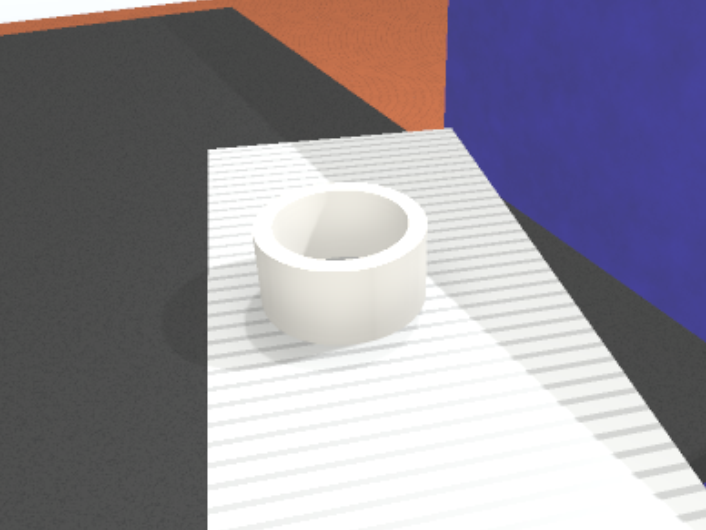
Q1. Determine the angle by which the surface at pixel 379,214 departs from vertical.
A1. 0 deg

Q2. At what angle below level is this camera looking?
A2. 34 deg

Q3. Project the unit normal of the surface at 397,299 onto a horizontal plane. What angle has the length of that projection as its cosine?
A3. 0 deg

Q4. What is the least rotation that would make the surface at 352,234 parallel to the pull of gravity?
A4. 0 deg

